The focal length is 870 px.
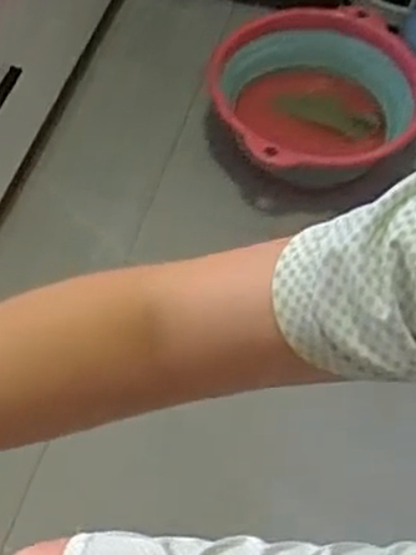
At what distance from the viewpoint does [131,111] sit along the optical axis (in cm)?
159.9

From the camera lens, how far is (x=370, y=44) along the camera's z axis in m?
1.564

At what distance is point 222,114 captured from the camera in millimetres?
1399

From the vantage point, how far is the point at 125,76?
1644mm

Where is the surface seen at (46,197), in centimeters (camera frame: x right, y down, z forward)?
(-27.2, -13.4, 145.0)

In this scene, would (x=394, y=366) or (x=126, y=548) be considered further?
(x=126, y=548)

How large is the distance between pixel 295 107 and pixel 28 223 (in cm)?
51.4

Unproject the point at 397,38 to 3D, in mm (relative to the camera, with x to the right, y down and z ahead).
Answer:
(335, -424, 1579)

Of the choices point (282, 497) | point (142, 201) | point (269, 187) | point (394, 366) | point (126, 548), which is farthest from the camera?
point (142, 201)

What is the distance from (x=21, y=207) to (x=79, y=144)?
168mm

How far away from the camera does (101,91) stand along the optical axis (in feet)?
5.279

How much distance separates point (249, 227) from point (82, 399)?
1367 millimetres

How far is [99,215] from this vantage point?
152.9cm

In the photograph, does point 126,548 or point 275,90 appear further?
point 275,90

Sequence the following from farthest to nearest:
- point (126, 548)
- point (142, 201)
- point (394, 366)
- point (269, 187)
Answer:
point (142, 201) > point (269, 187) > point (126, 548) > point (394, 366)

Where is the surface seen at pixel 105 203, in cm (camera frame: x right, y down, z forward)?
(-18.2, -13.0, 152.9)

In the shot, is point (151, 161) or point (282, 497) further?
point (151, 161)

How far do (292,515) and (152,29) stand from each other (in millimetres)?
1147

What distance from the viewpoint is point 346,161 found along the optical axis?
1404 millimetres

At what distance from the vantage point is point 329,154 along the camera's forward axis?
1404 mm

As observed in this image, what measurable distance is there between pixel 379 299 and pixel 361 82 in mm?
1318

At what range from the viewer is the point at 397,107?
1.541 meters

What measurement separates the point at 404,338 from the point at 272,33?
1.264m
